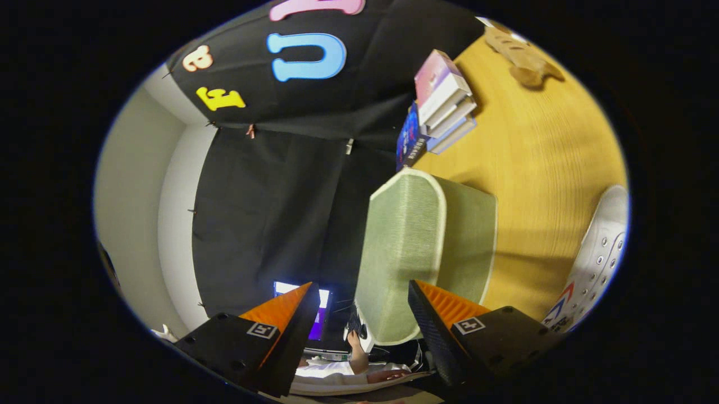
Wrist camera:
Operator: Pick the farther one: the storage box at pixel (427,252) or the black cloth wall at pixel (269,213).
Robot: the black cloth wall
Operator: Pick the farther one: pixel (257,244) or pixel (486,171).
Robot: pixel (257,244)
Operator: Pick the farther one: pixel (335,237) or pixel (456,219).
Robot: pixel (335,237)
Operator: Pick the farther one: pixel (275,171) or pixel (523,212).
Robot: pixel (275,171)
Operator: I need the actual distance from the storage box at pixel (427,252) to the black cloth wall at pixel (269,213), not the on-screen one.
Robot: roughly 1060 mm
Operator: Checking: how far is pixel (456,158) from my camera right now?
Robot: roughly 378 mm
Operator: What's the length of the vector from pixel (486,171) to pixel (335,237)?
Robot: roughly 914 mm
